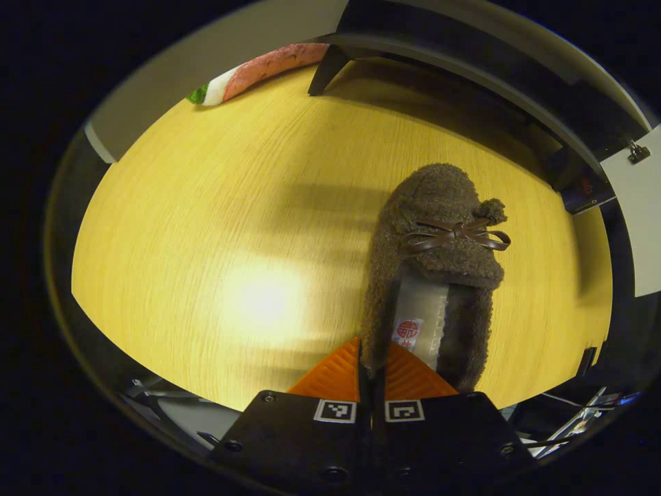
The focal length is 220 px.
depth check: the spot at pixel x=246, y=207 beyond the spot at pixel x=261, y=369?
Yes
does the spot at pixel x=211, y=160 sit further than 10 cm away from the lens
Yes
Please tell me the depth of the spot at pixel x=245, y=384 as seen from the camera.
13.3 cm
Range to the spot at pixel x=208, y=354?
13.7 cm
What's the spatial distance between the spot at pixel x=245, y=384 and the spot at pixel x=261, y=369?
2.5 cm
